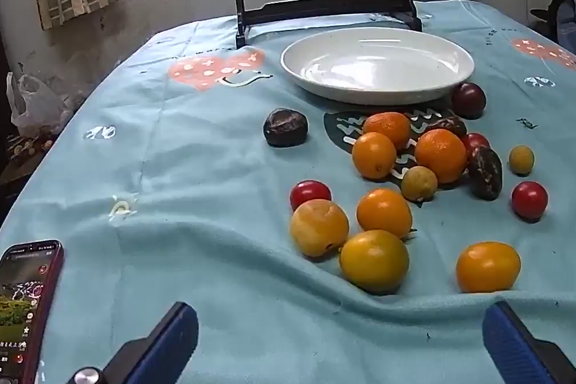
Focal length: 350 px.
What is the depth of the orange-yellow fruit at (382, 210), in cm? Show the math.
Physical size ≈ 3.8 cm
Endpoints: (357, 205), (411, 217)
Size in the image = sqrt((411 - 357)^2 + (217 - 205)^2) = 55 px
Depth = focal length * physical size / size in the image = 350 * 3.8 / 55 = 24.2 cm
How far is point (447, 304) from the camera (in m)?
0.193
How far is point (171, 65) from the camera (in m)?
0.505
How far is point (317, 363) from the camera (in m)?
0.171
